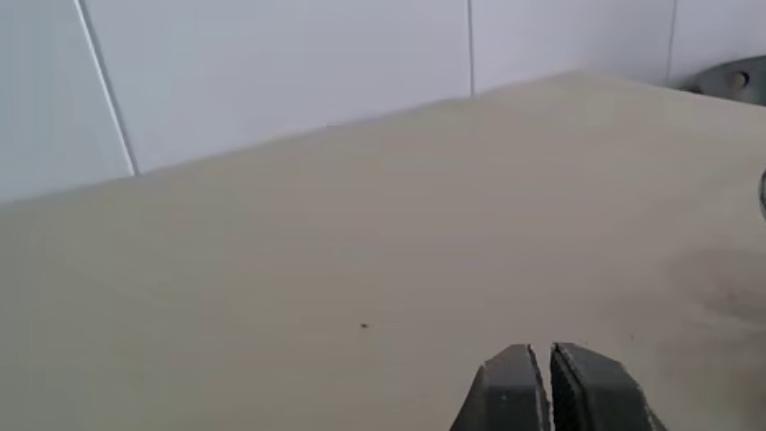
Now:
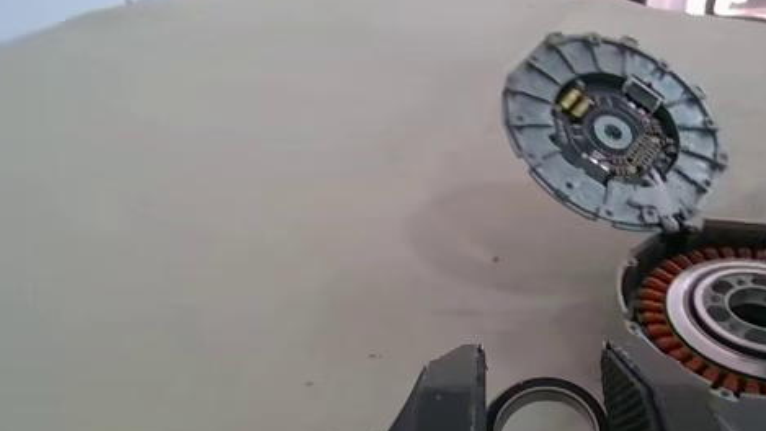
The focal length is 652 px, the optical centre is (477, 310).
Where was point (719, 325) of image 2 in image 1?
out of view
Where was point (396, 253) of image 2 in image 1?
[656, 282]
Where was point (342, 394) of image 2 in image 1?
hidden
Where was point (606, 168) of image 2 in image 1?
out of view
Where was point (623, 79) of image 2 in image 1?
out of view
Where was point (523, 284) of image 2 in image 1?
[752, 318]
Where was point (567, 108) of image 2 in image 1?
out of view
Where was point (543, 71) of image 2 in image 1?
out of view
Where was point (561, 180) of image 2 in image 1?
out of view
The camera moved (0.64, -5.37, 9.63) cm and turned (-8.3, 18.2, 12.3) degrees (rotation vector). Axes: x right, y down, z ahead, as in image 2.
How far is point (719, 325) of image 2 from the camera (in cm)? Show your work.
Match in image 1: out of view, so can't triangulate
Depth by eye ≈ 19.5 cm
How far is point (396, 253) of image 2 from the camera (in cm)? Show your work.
Match in image 1: (656, 282)
Lens distortion: small
Without the rotation = (656, 282) rotated by (8.3, -18.2, -12.3) degrees = (427, 173)
Parallax in y = 173 − 253 = -80 px
Pixels from centre = 173 − 310 = -137 px
Depth = (focal length × move down − pixels from centre × move ahead) ÷ parallax = (652 × (-5.37) − (-137) × 9.63) ÷ (-80) = (-3501.24 − (-1319.31)) ÷ (-80) = -2181.93 ÷ (-80) = 27.3 cm
